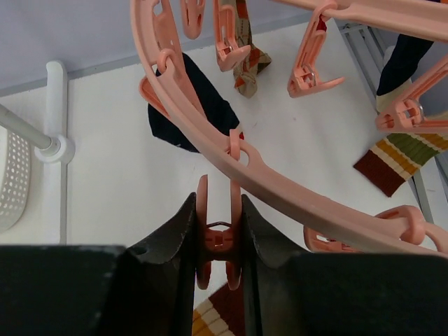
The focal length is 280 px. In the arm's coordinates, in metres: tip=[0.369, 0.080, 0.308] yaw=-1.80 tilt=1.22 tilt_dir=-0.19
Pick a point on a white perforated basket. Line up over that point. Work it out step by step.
White perforated basket: pixel (15, 148)
Going straight down, the gripper lands at: (220, 200)
Gap right in the picture ≈ -0.358 m
Gap up in the picture ≈ 0.140 m
Picture right, in the arm's axes = (cos(yaw), sin(yaw)) = (cos(-1.80), sin(-1.80)) = (-0.227, -0.974)
Picture up, in the arm's axes = (-sin(yaw), cos(yaw)) = (0.974, -0.227)
Move = gap right × picture right + gap up × picture up = -0.358 × (-0.227, -0.974) + 0.140 × (0.974, -0.227) = (0.218, 0.317) m
Goal = tip + move = (0.369, 0.080) + (0.218, 0.317) = (0.587, 0.397) m
Length of the move = √(0.218² + 0.317²) = 0.385 m
Lined up already (within 0.02 m)? 0.385 ≥ 0.02, so no
